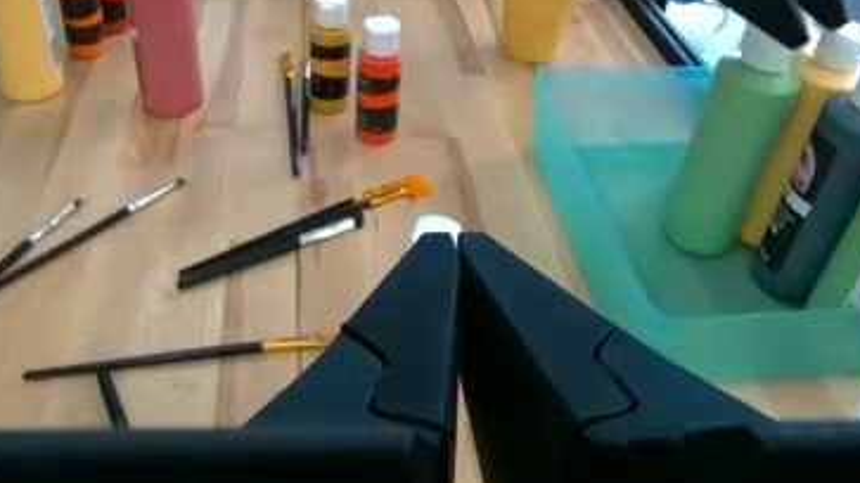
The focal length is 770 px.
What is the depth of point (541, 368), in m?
0.068
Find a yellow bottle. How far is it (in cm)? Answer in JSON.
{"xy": [830, 67], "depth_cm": 46.0}
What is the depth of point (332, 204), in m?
0.545
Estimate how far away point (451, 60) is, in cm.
71.8
